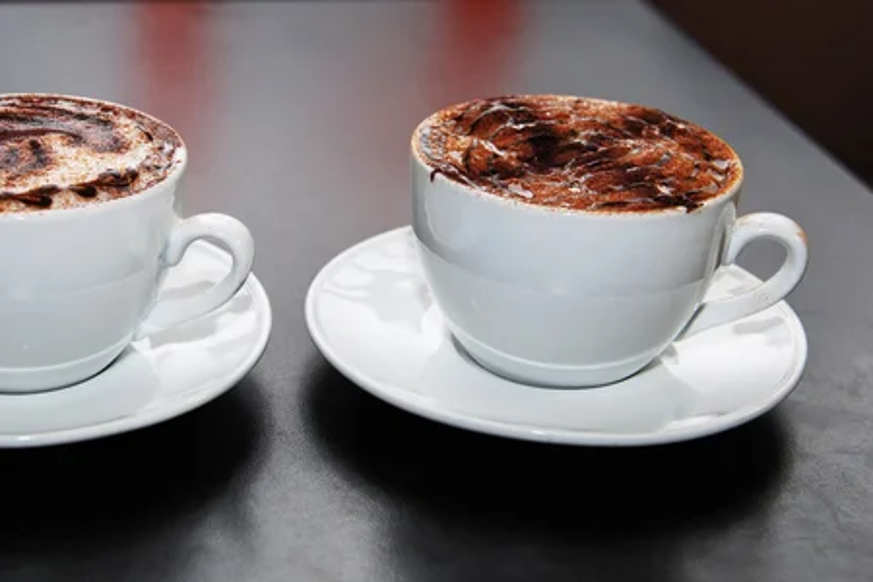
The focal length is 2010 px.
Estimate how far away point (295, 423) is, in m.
0.615
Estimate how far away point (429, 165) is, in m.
0.614
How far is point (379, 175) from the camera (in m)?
0.821
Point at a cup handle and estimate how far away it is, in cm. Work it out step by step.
Location: (765, 288)
Edges: (685, 336), (794, 222)
Size in the image = √((794 − 685)² + (336 − 222)²) = 158 px
Real size ≈ 4.9 cm
Distance = focal length × real size / size in the image = 2010 × 4.9 / 158 = 62.3 cm
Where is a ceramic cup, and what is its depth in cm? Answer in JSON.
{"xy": [33, 278], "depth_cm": 57.9}
